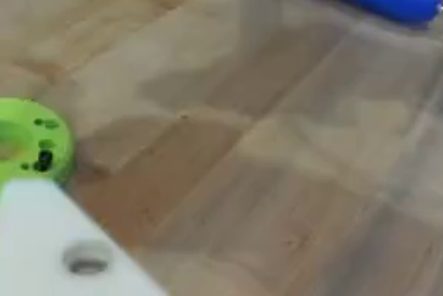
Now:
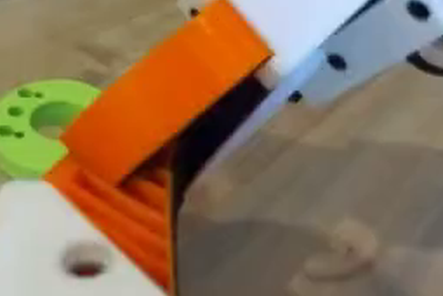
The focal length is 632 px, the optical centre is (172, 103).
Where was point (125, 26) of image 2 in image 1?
[63, 36]
